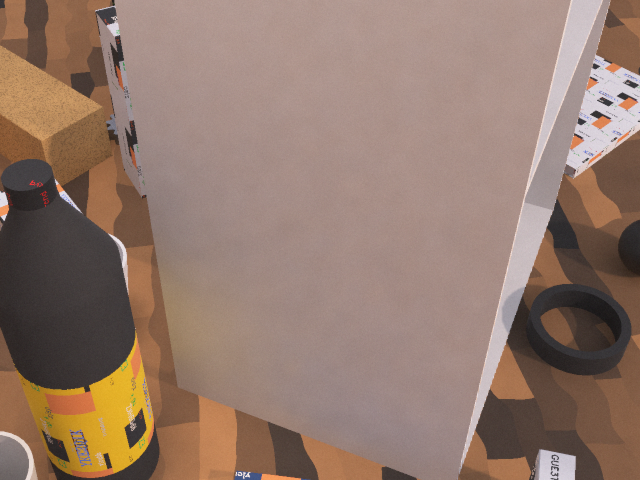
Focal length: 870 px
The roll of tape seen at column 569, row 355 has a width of 92 mm.
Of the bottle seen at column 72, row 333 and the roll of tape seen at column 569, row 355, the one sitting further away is the roll of tape.
